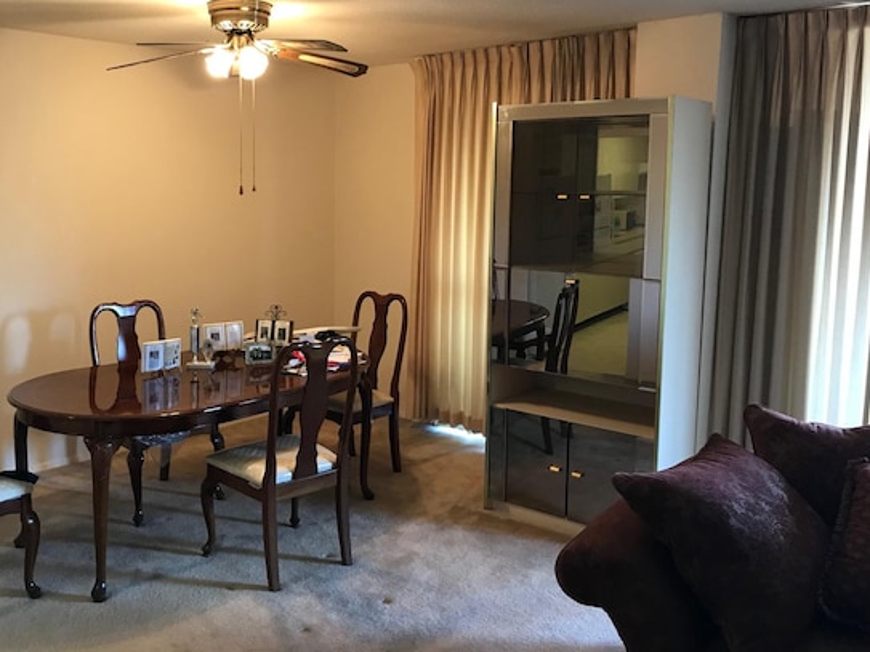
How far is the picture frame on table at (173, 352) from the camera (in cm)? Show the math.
Edges: (172, 338), (172, 369)
Real span ≈ 14.1 cm
Apparent span = 369 − 338 = 31 px
Focal length ≈ 810 px
Distance = focal length × real span / apparent span = 810 × 14.1 / 31 = 368.4 cm
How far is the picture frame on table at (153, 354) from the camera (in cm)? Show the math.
Edges: (152, 340), (152, 372)
Real span ≈ 14.0 cm
Apparent span = 372 − 340 = 32 px
Distance = focal length × real span / apparent span = 810 × 14.0 / 32 = 354.4 cm
